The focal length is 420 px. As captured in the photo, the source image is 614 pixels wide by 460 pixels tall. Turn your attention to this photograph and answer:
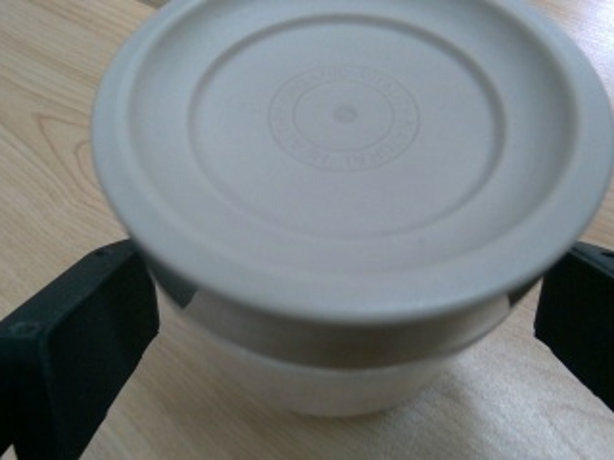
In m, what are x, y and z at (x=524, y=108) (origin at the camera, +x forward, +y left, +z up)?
(0.083, -0.043, 0.024)

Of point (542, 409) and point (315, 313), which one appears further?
point (542, 409)

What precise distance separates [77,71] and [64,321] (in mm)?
183

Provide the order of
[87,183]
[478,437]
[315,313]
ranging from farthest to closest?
[87,183] → [478,437] → [315,313]

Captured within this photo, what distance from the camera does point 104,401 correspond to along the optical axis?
0.238 ft

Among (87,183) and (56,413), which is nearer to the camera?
(56,413)

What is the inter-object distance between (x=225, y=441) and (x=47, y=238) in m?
0.100

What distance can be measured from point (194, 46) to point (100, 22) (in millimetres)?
171

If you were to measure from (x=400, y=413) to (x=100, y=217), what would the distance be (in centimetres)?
12.7

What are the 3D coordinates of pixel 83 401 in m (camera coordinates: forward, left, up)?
(0.067, 0.036, -0.028)

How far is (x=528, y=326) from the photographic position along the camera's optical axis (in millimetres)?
133

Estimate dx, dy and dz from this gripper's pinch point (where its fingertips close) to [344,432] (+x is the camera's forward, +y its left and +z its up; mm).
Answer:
(7, -2, -50)

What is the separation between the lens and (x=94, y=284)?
0.070 m

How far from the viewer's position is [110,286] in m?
0.074

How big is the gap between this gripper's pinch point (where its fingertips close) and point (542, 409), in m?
0.075

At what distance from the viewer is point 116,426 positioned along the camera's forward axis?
4.78 inches

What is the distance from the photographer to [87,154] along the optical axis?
17.5cm

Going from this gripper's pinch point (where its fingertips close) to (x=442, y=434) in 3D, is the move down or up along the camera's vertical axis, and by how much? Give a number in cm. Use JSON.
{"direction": "down", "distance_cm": 5.0}

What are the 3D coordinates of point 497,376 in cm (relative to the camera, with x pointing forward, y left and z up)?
(12.6, -5.8, -4.5)

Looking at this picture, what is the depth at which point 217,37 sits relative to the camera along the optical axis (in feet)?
0.309

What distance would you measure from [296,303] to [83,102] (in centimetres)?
17.9

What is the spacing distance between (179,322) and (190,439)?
0.118 ft

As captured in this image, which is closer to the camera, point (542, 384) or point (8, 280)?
point (542, 384)

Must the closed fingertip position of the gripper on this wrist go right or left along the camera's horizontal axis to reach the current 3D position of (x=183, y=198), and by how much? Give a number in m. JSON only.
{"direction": "left", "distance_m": 0.031}

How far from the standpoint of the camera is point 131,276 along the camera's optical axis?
0.265 feet

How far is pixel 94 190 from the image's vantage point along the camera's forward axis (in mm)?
165

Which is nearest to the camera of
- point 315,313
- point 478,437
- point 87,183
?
point 315,313
